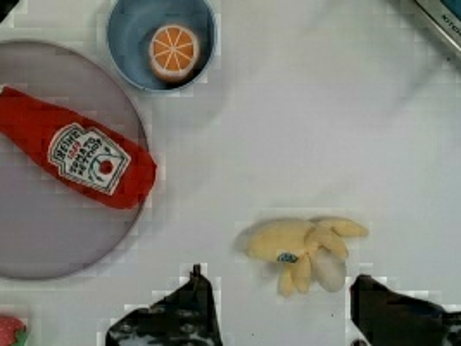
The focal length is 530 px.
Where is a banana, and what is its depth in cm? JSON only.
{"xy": [303, 249], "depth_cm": 56.3}
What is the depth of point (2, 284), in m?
0.580
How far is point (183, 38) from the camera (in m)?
0.550
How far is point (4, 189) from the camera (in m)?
0.585
